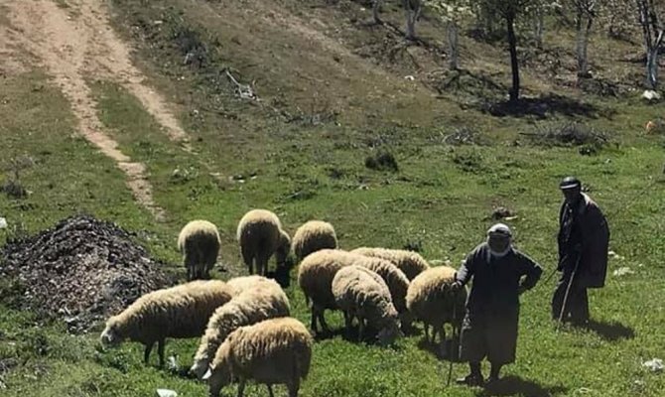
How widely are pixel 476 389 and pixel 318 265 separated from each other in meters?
5.78

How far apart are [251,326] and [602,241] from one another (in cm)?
620

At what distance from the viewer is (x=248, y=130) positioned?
40625 millimetres

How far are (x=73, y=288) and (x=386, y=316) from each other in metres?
6.93

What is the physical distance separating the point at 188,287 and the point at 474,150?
2234 centimetres

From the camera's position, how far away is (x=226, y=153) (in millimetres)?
36531

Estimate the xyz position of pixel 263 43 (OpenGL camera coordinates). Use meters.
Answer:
(-3.89, 8.77, -54.62)

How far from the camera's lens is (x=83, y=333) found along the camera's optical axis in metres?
17.8

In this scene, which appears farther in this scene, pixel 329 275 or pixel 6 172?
pixel 6 172

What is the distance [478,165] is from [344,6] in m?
33.6

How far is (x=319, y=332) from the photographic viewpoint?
18.0m

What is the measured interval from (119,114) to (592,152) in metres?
19.6

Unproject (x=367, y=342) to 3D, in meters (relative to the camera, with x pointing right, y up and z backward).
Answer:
(0.61, -2.51, -16.84)

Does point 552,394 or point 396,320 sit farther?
point 396,320

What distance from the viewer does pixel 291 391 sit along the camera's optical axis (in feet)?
44.7

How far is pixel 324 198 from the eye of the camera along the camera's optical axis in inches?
1192

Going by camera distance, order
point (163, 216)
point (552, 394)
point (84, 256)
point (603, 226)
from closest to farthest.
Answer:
1. point (552, 394)
2. point (603, 226)
3. point (84, 256)
4. point (163, 216)

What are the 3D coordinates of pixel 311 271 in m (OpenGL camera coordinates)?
(-0.41, -1.41, -18.75)

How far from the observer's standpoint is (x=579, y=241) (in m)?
16.6

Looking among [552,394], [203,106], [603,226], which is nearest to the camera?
[552,394]

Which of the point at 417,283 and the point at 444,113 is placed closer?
the point at 417,283

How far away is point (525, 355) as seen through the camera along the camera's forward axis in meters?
15.1

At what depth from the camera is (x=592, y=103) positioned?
51.5m
